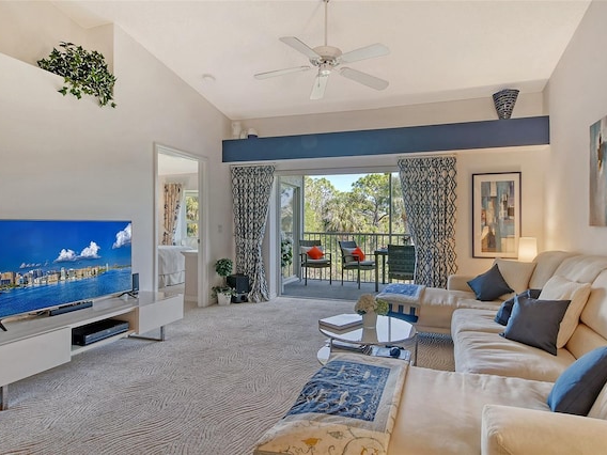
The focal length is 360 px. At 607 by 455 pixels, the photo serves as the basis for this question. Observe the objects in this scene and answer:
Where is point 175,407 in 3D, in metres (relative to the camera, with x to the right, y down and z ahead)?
(-0.85, 1.19, 2.41)

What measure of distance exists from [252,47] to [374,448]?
12.8 feet

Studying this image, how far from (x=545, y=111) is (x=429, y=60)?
1661 millimetres

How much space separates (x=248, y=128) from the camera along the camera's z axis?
18.7ft

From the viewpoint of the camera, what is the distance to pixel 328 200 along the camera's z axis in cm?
794

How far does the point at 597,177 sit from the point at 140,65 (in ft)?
15.0

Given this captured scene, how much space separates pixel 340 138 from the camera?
505cm

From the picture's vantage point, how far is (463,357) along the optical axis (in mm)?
2255

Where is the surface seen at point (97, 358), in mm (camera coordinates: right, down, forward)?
(-1850, 1179, 3278)

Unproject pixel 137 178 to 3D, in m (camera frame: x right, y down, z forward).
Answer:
(-1.84, -0.54, 4.02)

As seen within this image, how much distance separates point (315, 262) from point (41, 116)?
4.70m

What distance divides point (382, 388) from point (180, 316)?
108 inches

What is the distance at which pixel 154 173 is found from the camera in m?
4.25

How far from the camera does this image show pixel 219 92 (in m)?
4.99

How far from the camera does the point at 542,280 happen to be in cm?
323

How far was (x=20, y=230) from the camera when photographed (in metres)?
2.72

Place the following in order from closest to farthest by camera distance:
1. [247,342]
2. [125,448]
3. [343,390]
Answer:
[343,390], [125,448], [247,342]

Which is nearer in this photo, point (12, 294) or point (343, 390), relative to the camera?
point (343, 390)

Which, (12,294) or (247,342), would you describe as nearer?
(12,294)

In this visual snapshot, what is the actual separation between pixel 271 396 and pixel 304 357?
2.47ft

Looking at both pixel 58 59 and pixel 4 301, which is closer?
pixel 4 301

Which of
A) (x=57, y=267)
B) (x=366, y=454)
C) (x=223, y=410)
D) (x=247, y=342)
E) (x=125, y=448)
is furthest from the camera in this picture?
(x=247, y=342)

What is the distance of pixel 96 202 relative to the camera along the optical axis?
3555mm
